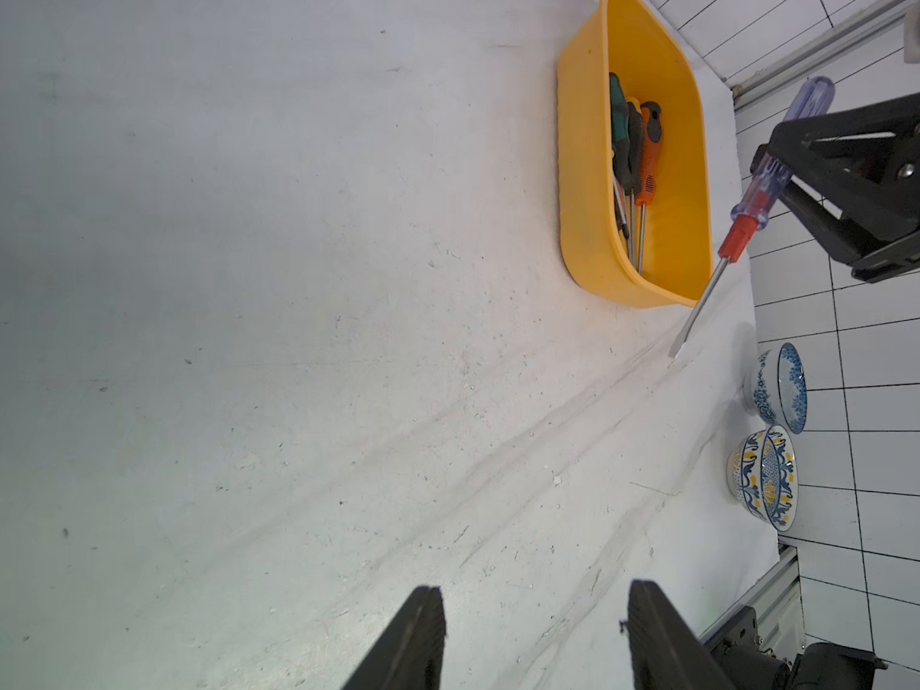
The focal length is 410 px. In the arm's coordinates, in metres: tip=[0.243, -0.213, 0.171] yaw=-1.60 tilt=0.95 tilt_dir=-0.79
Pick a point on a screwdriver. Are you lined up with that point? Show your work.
Screwdriver: at (749, 212)
Spot straight below the gripper: (308, 511)
Error right in the image ≈ 0.150 m
Error up in the image ≈ 0.139 m
Image right, in the arm's axes = (cos(yaw), sin(yaw)) = (cos(-1.60), sin(-1.60)) = (-0.029, -1.000)
Image up, in the arm's axes = (-sin(yaw), cos(yaw)) = (1.000, -0.029)
Move = error right · image right + error up · image up = 0.150 · (-0.029, -1.000) + 0.139 · (1.000, -0.029) = (0.135, -0.154) m
Target = tip + move = (0.243, -0.213) + (0.135, -0.154) = (0.378, -0.367) m
Length of the move = √(0.135² + (-0.154)²) = 0.205 m
Lined up (within 0.02 m)? 0.205 ≥ 0.02, so no
